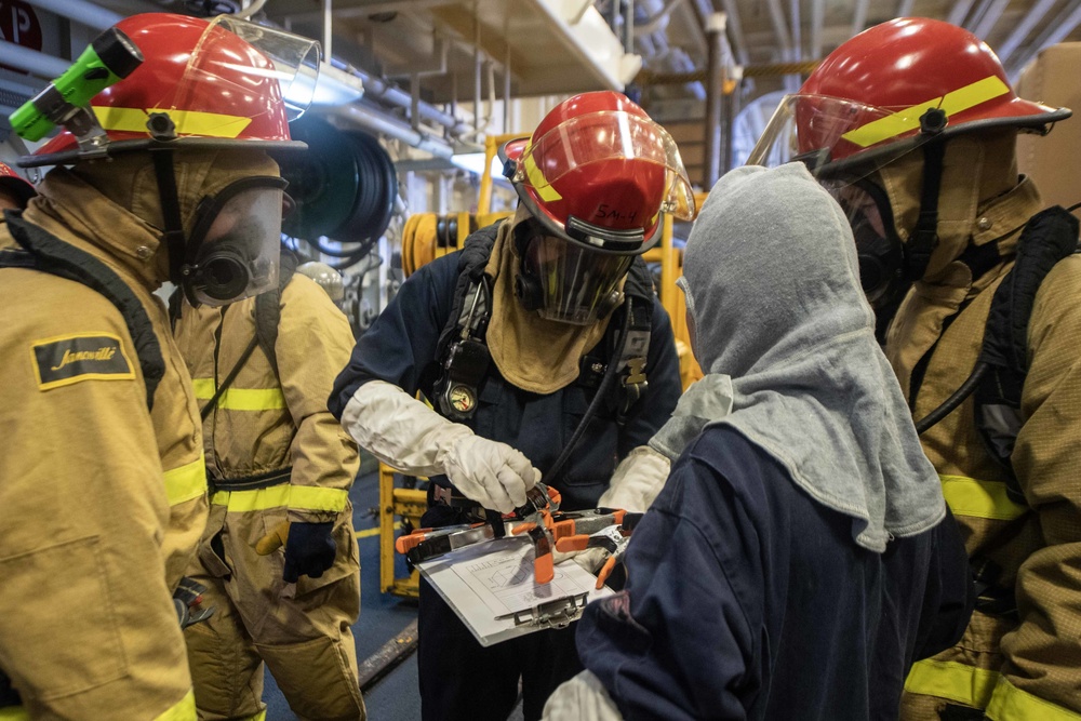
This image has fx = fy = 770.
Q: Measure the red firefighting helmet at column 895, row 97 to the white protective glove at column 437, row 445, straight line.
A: 74.3 cm
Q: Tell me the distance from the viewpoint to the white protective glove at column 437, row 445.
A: 104.3 cm
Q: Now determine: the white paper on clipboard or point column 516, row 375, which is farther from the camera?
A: Point column 516, row 375
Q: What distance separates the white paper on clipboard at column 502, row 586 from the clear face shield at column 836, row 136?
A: 72.3 cm
